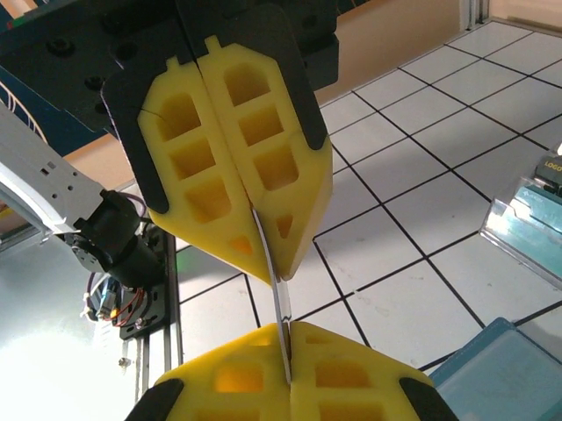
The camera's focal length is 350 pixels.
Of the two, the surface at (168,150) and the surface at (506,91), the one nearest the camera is the surface at (168,150).
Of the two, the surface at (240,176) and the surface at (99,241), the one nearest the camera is the surface at (240,176).
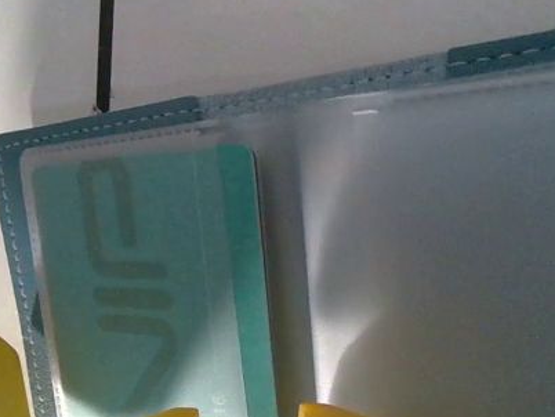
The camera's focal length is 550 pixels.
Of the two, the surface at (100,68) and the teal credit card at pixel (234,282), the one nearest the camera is the teal credit card at pixel (234,282).
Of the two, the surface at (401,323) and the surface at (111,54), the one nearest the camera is the surface at (401,323).
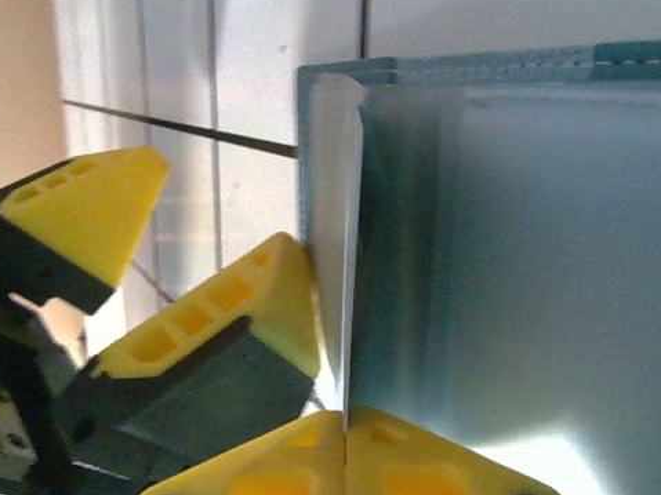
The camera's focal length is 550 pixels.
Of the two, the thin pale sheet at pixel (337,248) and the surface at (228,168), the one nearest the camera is the thin pale sheet at pixel (337,248).
